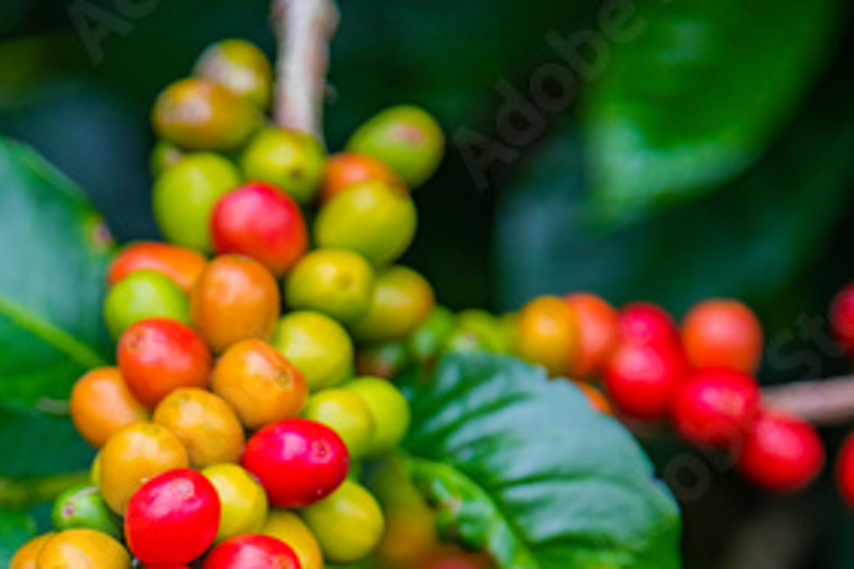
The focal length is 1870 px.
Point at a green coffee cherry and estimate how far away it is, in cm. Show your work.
Location: (204, 116)
Edge pixels: (152, 110), (258, 125)
Size in pixels = sqrt((258 - 152)^2 + (125 - 110)^2) = 107 px
True size ≈ 1.8 cm
Distance from the camera = focal length * true size / size in pixels = 1870 * 1.8 / 107 = 31.5 cm
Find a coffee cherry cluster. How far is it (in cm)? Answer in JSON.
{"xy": [198, 473], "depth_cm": 25.9}
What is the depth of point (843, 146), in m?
0.40
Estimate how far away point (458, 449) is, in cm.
30.3
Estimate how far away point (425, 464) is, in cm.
30.3
